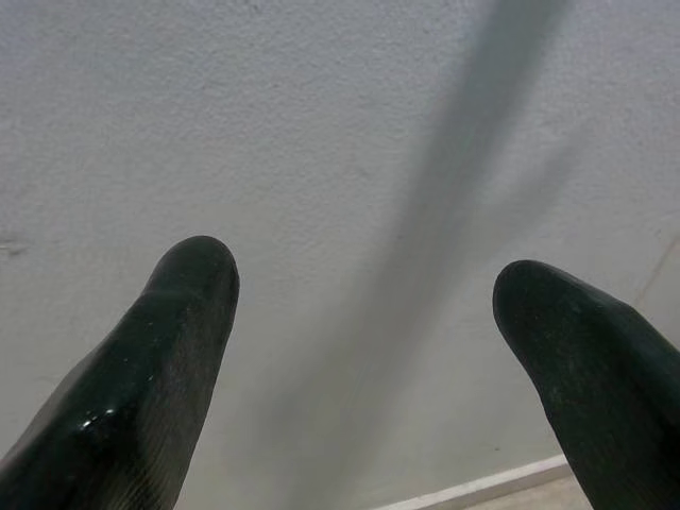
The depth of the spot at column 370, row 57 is 20.9 cm.
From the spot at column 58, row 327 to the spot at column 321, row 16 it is 24.1 cm.
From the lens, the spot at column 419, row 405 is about 46.6 cm away.
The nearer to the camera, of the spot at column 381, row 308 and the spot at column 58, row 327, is the spot at column 58, row 327.
